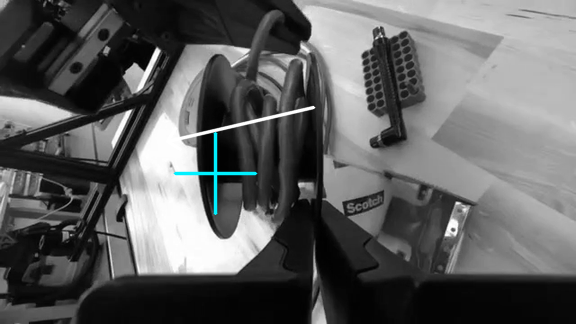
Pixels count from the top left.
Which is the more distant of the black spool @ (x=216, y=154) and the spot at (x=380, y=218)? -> The spot at (x=380, y=218)
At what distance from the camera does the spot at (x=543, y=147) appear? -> 17.7 cm
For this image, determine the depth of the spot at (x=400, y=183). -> 22.4 cm
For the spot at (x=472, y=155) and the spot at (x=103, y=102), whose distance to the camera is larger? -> The spot at (x=472, y=155)
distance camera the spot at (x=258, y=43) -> 11.6 cm
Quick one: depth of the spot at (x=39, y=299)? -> 225.7 cm
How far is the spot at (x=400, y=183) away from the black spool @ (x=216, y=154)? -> 16.4 cm
